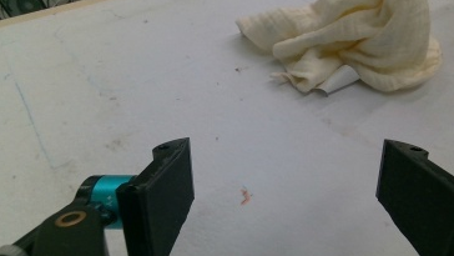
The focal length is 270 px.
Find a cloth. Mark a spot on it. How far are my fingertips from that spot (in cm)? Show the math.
Where the fingertips would meet: at (282, 160), depth ≈ 11.4 cm
Cloth: at (362, 43), depth ≈ 23.9 cm
Forward = object depth − fingertip depth = 23.9 − 11.4 = 12.5 cm
Right of the fingertips ≈ 8.2 cm
Down from the fingertips ≈ -9.6 cm
Total distance = √(forward² + right² + down²) = √(12.5² + 8.2² + (-9.6)²) = 17.8 cm
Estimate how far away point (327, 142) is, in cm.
20.4
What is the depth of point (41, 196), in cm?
17.4
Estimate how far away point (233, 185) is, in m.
0.180
